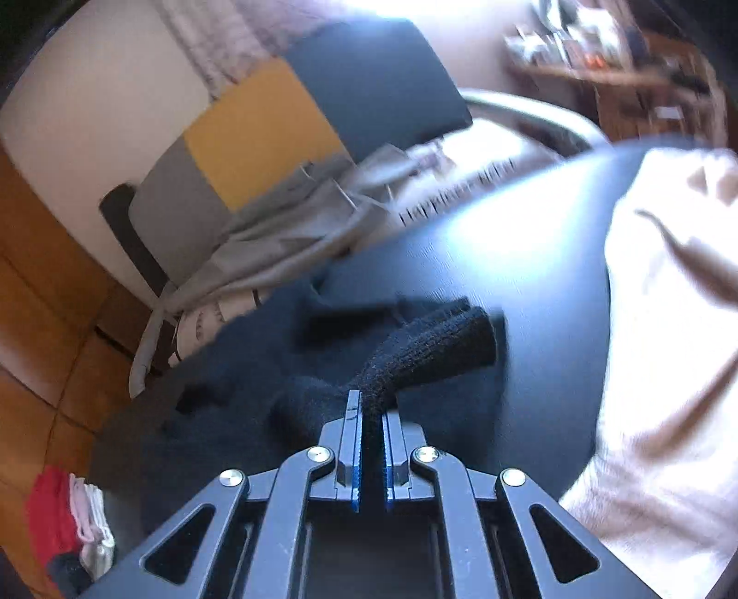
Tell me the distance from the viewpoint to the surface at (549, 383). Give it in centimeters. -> The depth is 15cm.
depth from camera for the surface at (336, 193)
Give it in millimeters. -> 603mm or so.
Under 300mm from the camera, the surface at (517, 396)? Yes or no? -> Yes
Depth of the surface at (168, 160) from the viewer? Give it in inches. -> 24in.
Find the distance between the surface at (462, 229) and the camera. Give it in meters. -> Depth: 0.26m.
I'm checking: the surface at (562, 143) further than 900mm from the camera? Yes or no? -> No
